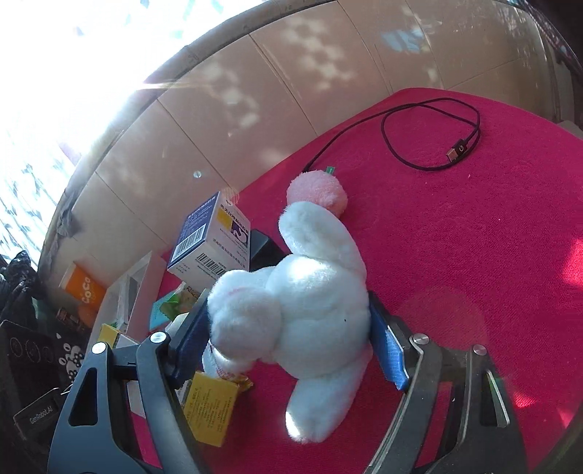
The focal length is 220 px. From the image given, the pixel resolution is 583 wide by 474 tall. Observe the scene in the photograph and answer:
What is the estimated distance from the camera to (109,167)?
1.068 ft

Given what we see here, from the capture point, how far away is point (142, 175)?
14.09 inches

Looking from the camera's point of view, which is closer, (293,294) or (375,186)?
(293,294)

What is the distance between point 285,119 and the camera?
0.373m

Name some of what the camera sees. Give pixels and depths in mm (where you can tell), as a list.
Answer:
- white plush toy (302, 310): 91 mm
- black USB cable (430, 135)

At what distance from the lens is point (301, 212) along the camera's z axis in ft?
0.368

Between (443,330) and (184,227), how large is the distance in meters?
0.229

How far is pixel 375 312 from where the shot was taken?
0.094m

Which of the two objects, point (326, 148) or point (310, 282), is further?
point (326, 148)

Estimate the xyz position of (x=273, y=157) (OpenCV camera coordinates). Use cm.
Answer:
(-3.0, -15.3, 40.8)

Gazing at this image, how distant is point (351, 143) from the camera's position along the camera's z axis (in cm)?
31.9

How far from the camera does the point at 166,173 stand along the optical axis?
37.1cm

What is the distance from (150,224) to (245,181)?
0.228 metres

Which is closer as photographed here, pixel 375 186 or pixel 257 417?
pixel 257 417

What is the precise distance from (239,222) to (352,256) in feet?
0.435

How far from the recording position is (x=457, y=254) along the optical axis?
0.131m

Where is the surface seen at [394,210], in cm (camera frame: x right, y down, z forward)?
(9.8, -2.6, 19.2)

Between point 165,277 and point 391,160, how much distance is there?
0.417 m
